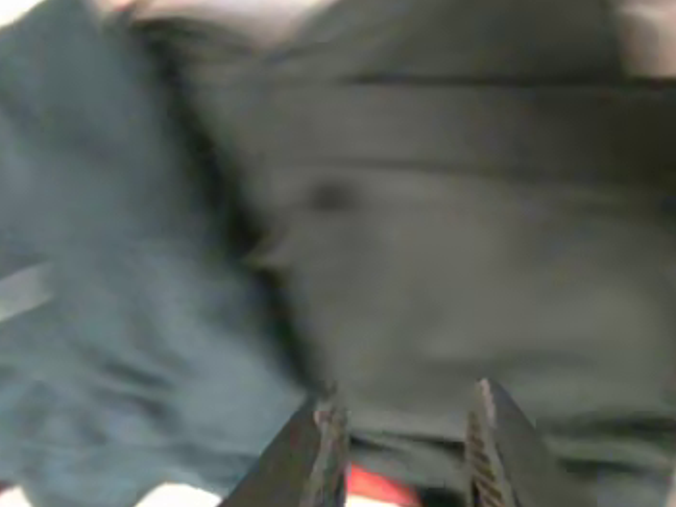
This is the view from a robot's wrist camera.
1. Find the left/right offset of the black cloth @ (x=43, y=181) relative to the tips of the gripper.
A: right: 141 millimetres
B: left: 141 millimetres
B
2. Distance from the jaw tips to the black cloth @ (x=43, y=181) along the approach axis?
A: 298 millimetres
B: 148 millimetres
C: 210 millimetres
B
